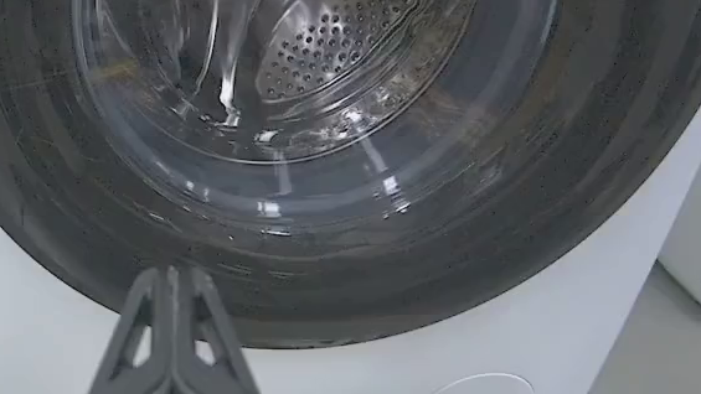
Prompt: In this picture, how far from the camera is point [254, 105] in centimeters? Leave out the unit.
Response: 46.9

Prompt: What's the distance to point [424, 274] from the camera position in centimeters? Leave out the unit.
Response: 47.9

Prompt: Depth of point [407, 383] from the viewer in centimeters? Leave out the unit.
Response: 60.2

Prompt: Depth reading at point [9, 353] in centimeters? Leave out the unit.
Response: 47.9

